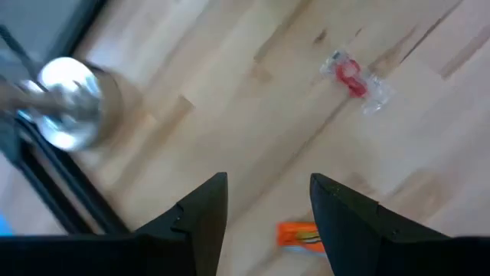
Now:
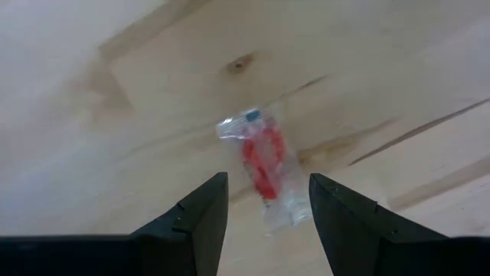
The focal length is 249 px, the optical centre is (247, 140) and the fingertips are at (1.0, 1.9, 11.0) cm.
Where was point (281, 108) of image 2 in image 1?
[350, 47]
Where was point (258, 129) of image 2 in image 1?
[341, 62]
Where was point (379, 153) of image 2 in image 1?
[416, 48]
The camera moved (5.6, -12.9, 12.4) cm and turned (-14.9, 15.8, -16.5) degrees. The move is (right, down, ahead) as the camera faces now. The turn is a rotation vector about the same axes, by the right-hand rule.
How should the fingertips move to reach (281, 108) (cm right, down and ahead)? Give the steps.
In image 1: (350, 47)
Lens distortion: small
With the camera's turn undone = (350, 47) rotated by (14.9, -15.8, 16.5) degrees = (316, 3)
Parallax in y = 3 - 108 = -105 px
Pixels from centre = 3 - 140 = -137 px
Depth = (focal length × move down - pixels from centre × move ahead) / parallax = (249 × (-12.9) - (-137) × 12.4) / (-105) = (-3212.1 - (-1698.8)) / (-105) = -1513.3 / (-105) = 14.4 cm
Right of the camera = (x - centre x) × depth / focal length = (281 - 247) × 14.4 / 249 = 2.0 cm
Down from the camera = (y - centre y) × depth / focal length = (108 - 140) × 14.4 / 249 = -1.9 cm
Offset = (right, down, depth) - fingertips = (2.0, -1.9, 14.4) - (1.0, 1.9, 11.0) = (1.0, -3.8, 3.4) cm
Between the fingers? no
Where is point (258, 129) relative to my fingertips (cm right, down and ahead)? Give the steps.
In image 1: (341, 62)
Lens distortion: small
With the camera's turn undone = (341, 62) rotated by (14.9, -15.8, 16.5) degrees = (302, 16)
Parallax in y = 16 - 129 = -113 px
Pixels from centre = 16 - 140 = -124 px
Depth = (focal length × move down - pixels from centre × move ahead) / parallax = (249 × (-12.9) - (-124) × 12.4) / (-113) = (-3212.1 - (-1537.6)) / (-113) = -1674.5 / (-113) = 14.8 cm
Right of the camera = (x - centre x) × depth / focal length = (258 - 247) × 14.8 / 249 = 0.7 cm
Down from the camera = (y - centre y) × depth / focal length = (129 - 140) × 14.8 / 249 = -0.7 cm
Offset = (right, down, depth) - fingertips = (0.7, -0.7, 14.8) - (1.0, 1.9, 11.0) = (-0.3, -2.6, 3.8) cm
Between the fingers? no
